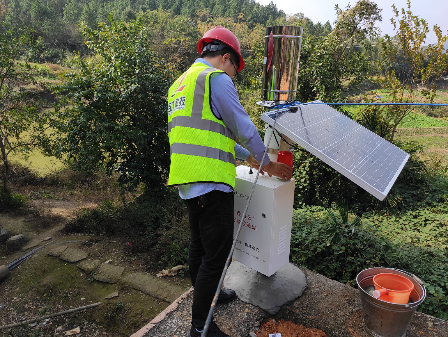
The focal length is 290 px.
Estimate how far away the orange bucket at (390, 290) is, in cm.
213.7
